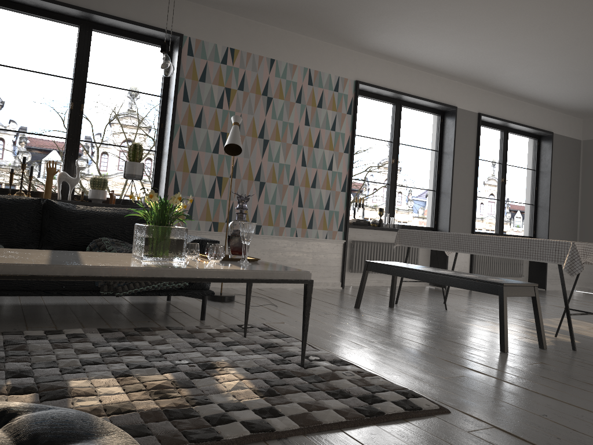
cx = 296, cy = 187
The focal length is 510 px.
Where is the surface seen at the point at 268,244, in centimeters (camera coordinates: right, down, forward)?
(-32, 65, 584)

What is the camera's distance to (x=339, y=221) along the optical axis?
6.35 m

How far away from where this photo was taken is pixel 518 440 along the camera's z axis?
1.95 meters

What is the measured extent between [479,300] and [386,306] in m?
1.75

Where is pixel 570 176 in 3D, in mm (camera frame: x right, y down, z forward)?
(4736, -190, 8850)

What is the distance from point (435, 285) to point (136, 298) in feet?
14.8

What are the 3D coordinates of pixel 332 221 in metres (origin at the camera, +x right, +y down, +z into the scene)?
(0.44, 0.41, 6.30)

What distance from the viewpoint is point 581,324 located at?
16.4ft

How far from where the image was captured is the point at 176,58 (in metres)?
5.33

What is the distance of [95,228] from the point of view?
12.5 ft

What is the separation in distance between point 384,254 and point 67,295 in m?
4.61

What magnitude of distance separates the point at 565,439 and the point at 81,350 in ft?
7.36

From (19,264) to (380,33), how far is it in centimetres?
485

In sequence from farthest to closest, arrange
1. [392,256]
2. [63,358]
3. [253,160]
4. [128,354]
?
[392,256] > [253,160] > [128,354] > [63,358]

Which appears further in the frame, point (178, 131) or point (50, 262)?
point (178, 131)

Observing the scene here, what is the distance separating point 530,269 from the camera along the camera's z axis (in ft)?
28.3

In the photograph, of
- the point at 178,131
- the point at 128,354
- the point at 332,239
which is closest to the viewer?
the point at 128,354

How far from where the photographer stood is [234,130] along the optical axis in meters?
4.62

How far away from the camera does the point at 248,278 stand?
2471 mm

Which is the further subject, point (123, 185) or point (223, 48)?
point (123, 185)

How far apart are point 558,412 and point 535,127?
22.7ft

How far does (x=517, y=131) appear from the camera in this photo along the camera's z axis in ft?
27.8

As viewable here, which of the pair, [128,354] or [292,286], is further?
[292,286]
